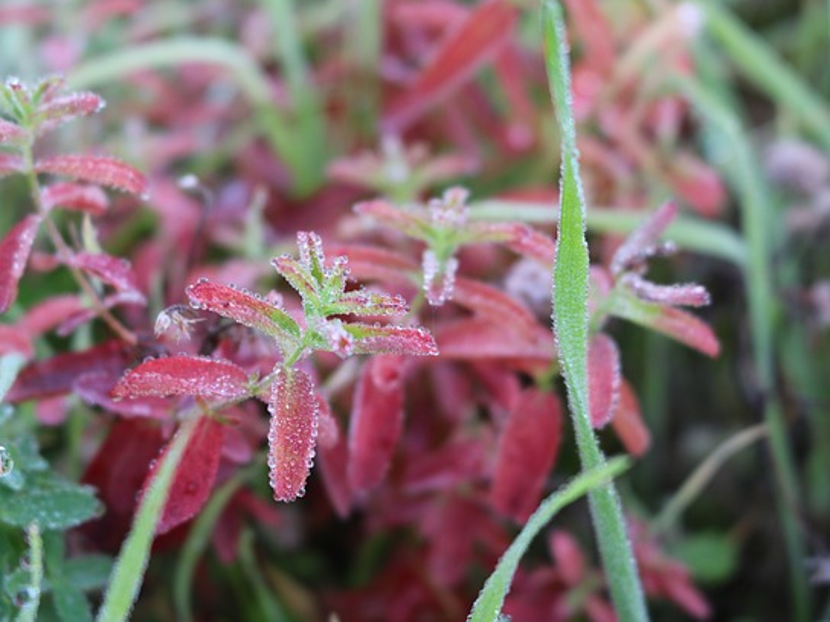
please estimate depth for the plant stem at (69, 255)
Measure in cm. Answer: 23 cm
